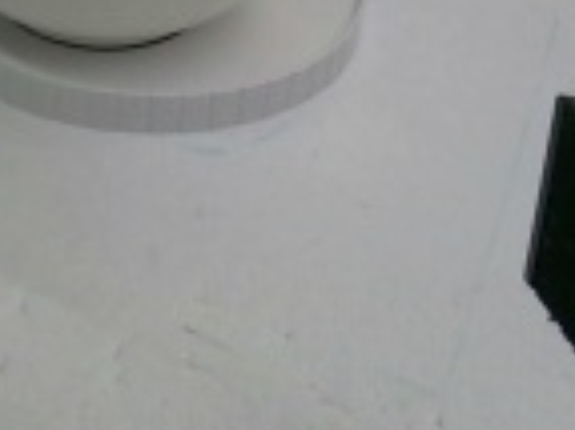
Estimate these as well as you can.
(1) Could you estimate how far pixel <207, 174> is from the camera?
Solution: 0.269 m
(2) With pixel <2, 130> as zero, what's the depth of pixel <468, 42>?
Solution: 0.081 m
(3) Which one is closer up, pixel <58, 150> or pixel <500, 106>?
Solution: pixel <58, 150>
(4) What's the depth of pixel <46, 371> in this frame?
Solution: 0.208 m
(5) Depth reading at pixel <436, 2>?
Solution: 0.366 m
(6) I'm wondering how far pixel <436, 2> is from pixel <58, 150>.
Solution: 0.178 m
